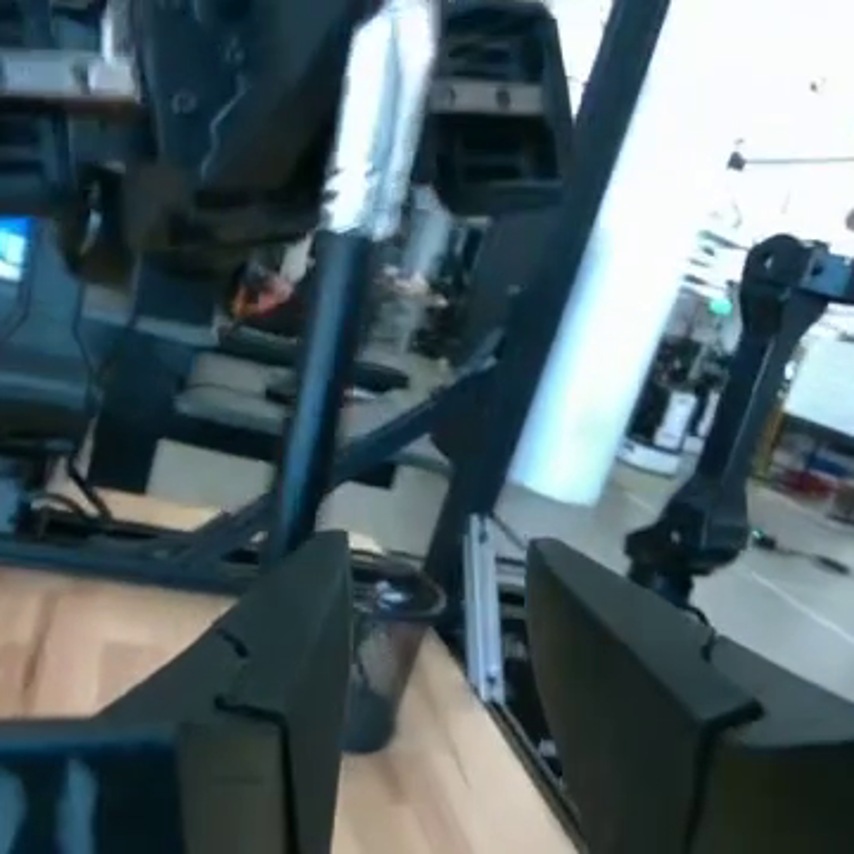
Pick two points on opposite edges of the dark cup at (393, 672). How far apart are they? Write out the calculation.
True size ~ 11.4 cm
Edge pixels: (388, 744), (401, 566)
Apparent size = sqrt((401 - 388)**2 + (744 - 566)**2) = 178 px
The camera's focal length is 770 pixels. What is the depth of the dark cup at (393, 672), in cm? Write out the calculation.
Depth = focal length * true size / apparent size = 770 * 11.4 / 178 = 49.3 cm
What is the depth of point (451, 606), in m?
0.649
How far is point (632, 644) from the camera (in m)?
0.073
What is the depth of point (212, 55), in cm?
17.2
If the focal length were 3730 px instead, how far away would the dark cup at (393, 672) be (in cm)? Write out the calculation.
Depth = focal length * true size / apparent size = 3730 * 11.4 / 178 = 238.9 cm
